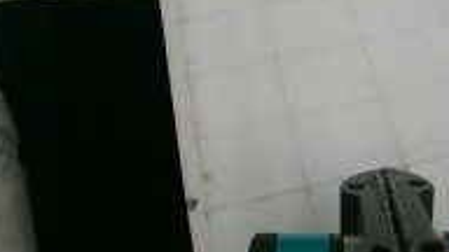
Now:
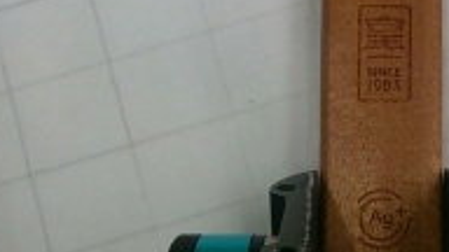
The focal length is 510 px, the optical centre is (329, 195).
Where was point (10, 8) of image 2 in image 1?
[328, 184]
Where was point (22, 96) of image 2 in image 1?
out of view
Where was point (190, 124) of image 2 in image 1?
out of view
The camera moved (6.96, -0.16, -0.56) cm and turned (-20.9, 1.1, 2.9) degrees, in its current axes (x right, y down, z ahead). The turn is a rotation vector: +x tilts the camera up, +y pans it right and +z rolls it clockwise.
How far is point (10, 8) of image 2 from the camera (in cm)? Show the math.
In image 1: (328, 184)
Lens distortion: small
Corrected for the turn = (328, 184) rotated by (20.9, -1.1, -2.9) degrees = (312, -12)
Parallax in x = 312 − 10 = 302 px
Pixels from centre = 312 − 329 = -17 px
Depth = (focal length × move right − pixels from centre × move ahead) / parallax = (510 × 6.96 − (-17) × (-0.56)) / 302 = (3549.6 − 9.52) / 302 = 3540.08 / 302 = 11.7 cm
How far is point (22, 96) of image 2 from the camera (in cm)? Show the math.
In image 1: out of view, so can't triangulate
Depth by eye ≈ 11.5 cm
